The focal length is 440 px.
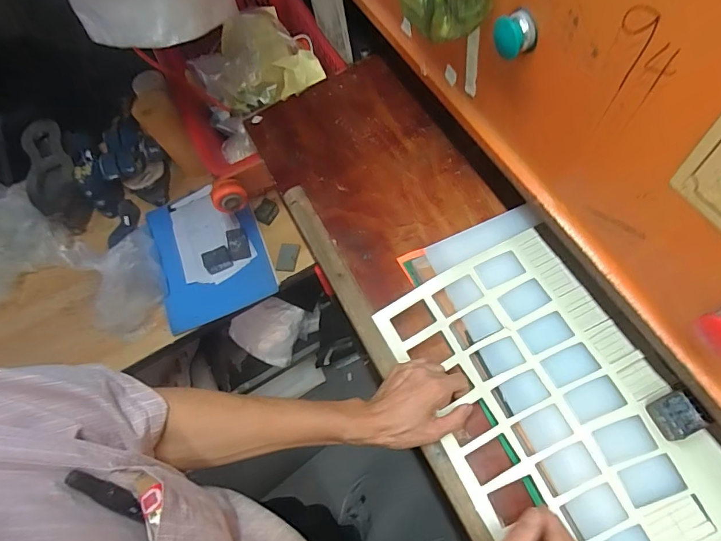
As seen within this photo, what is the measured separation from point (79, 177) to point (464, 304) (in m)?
0.871

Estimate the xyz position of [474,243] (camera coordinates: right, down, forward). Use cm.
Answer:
(15.9, -3.6, 60.2)

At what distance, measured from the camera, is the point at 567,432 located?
0.476 m

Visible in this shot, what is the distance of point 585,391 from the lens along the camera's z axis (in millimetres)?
488

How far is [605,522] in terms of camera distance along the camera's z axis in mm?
434

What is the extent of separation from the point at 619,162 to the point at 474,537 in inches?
16.15

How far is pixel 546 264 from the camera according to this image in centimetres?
56.6

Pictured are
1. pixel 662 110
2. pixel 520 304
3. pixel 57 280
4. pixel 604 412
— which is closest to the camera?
pixel 662 110

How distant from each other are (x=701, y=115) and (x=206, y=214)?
2.873ft

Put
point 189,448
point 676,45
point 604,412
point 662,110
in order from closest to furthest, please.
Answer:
point 676,45
point 662,110
point 189,448
point 604,412

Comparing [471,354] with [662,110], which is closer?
[662,110]

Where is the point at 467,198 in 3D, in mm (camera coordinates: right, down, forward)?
(168, -111, 679)

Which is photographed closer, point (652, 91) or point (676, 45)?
point (676, 45)

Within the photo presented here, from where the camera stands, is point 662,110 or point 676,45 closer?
point 676,45

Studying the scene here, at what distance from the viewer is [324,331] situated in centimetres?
134.7

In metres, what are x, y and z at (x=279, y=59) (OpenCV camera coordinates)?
(-0.177, -0.464, 0.994)

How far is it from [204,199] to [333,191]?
0.407 metres

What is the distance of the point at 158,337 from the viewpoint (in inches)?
35.04

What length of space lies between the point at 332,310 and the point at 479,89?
0.880m

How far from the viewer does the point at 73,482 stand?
0.944 feet

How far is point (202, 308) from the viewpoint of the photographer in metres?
0.891

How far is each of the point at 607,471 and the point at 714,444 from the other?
123 millimetres

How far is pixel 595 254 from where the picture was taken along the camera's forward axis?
1.528 feet
